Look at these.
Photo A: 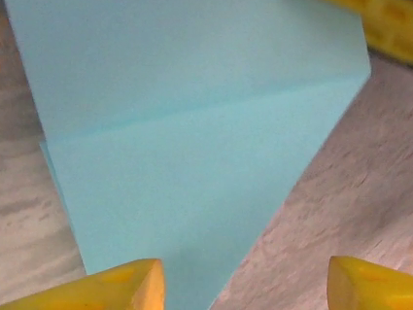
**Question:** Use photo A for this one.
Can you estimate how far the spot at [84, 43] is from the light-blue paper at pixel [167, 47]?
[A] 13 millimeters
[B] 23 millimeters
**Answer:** B

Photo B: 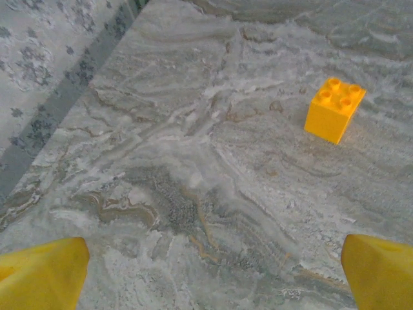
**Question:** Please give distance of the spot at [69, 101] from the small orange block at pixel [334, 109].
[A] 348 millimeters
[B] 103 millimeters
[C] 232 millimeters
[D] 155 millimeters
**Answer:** A

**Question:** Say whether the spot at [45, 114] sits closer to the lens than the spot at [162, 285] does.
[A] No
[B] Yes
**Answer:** A

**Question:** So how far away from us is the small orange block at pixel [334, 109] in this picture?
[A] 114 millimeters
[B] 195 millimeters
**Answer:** B

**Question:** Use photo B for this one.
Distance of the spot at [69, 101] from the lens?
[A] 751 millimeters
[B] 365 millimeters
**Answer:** B

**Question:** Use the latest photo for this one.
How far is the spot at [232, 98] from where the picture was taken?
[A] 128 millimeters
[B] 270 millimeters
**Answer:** B

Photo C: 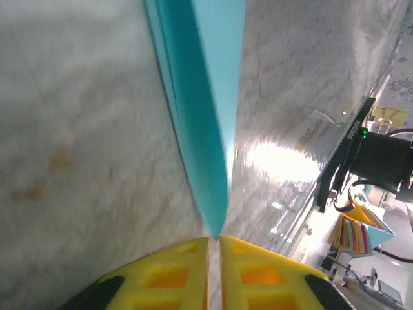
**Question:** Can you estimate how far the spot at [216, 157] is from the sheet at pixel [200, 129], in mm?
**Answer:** 12 millimeters

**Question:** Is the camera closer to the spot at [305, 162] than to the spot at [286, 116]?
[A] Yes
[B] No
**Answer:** B

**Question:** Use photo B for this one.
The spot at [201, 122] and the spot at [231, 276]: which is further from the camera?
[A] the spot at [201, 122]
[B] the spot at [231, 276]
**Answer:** A

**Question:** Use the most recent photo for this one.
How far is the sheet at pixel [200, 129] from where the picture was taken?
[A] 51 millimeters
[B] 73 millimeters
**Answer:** B

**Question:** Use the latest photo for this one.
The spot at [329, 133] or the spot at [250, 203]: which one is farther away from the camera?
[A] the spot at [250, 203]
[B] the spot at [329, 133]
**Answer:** B

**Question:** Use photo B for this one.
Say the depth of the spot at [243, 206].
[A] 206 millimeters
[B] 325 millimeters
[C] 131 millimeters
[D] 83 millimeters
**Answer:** A

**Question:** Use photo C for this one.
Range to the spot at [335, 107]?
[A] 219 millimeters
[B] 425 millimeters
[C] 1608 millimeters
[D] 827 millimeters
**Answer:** A

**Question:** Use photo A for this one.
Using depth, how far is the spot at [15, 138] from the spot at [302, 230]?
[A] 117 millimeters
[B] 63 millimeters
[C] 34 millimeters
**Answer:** A

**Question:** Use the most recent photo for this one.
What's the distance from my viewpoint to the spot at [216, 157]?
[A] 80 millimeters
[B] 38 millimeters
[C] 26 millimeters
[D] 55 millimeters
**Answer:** A

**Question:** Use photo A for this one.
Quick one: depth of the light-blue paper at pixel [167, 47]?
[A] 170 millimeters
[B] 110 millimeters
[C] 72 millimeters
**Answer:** B

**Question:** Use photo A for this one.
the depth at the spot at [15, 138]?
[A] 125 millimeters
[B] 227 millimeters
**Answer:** A

